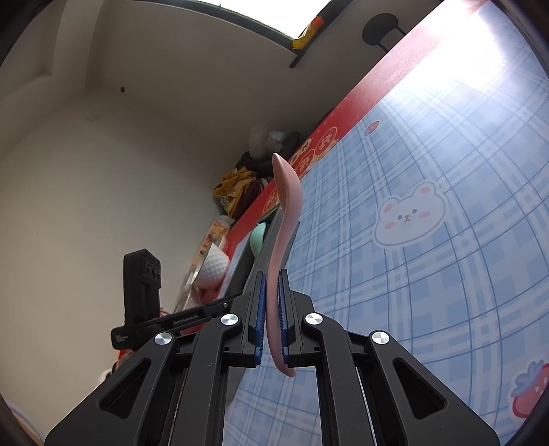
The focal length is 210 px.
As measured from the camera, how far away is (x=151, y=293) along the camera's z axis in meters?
0.214

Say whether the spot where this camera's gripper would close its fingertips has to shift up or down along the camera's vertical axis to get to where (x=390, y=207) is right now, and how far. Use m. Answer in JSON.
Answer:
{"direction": "up", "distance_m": 0.053}

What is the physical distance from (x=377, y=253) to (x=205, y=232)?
1.025 meters

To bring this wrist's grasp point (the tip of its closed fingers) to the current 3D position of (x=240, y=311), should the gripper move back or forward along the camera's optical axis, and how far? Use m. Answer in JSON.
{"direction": "back", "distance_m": 0.041}

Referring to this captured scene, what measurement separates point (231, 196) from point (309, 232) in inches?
32.87

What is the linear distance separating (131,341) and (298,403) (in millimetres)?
172

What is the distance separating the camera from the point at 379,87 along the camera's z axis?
0.272m

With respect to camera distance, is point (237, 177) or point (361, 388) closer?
point (361, 388)

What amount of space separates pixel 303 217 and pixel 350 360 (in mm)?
259

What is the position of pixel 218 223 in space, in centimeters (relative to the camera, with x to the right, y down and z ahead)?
(-23.8, -2.0, 95.8)

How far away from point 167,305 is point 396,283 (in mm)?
915

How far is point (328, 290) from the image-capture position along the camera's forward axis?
174 mm

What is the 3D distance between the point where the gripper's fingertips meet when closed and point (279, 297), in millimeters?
28

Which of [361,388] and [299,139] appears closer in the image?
[361,388]

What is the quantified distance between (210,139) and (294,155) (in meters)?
1.050

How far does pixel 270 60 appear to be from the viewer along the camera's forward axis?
2.994ft

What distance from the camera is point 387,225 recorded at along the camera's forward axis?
14.8cm

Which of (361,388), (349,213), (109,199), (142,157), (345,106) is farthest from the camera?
(142,157)

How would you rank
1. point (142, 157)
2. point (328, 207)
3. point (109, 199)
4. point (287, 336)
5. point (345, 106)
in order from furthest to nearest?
point (142, 157) → point (109, 199) → point (345, 106) → point (328, 207) → point (287, 336)

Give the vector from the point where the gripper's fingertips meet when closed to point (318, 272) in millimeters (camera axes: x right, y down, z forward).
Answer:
(46, 7, 75)

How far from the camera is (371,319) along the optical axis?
0.118 metres

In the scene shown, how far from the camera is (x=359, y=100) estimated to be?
335mm

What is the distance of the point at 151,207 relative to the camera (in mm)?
975

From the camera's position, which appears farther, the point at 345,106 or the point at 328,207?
the point at 345,106

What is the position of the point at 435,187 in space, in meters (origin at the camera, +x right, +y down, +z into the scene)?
(0.117, -0.029, 0.115)

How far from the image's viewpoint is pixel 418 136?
0.150 metres

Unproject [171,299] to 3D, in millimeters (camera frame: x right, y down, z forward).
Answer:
(-433, 313, 822)
